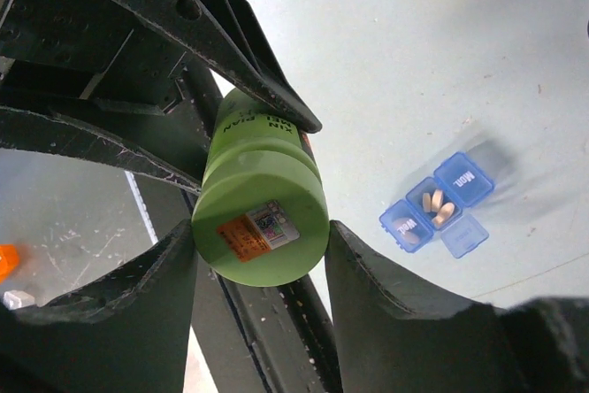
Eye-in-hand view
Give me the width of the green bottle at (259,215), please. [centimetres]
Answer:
4.3 cm.
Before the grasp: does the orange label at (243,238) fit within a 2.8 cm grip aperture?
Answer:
Yes.
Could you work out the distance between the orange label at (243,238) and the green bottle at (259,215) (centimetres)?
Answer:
1.1 cm.
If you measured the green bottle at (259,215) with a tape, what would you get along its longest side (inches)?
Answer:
2.7 in.
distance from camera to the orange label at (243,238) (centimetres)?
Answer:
13.4 cm.
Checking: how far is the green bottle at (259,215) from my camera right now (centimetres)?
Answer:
13.0 cm.
